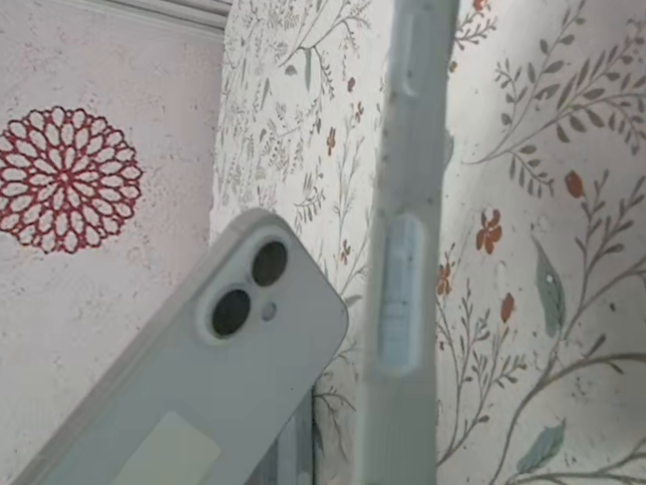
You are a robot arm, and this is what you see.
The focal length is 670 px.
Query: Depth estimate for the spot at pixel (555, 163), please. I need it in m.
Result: approx. 0.21 metres
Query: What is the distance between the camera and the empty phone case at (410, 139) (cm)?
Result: approx. 10 centimetres
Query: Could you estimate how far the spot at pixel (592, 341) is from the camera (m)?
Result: approx. 0.19 metres
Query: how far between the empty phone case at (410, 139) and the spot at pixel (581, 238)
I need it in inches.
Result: approx. 4 inches
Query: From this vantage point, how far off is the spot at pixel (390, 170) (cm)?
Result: approx. 10 centimetres
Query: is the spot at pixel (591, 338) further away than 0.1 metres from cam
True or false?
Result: true
